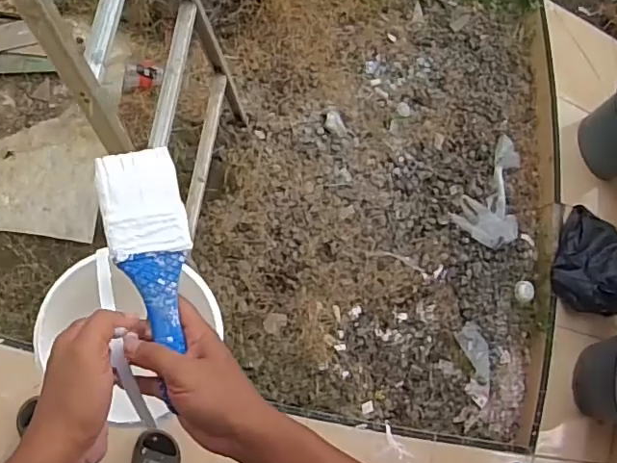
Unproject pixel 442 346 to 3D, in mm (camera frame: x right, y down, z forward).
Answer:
(421, 332, 1743)

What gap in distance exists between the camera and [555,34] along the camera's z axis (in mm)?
2242

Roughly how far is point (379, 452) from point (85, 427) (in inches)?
52.49

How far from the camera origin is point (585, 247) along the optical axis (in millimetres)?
1863

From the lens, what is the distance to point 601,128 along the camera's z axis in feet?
6.403

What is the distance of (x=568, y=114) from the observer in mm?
2070

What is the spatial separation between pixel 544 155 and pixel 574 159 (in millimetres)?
129

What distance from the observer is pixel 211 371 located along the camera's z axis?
0.417 m

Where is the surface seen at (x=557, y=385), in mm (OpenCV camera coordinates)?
(842, 463, 1762)

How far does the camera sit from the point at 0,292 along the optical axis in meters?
1.336

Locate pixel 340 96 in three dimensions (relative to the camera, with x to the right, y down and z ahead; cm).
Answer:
(11.4, -41.4, 184.0)

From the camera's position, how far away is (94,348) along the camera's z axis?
34.5 cm

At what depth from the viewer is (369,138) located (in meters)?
1.826

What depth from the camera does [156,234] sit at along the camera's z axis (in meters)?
0.450
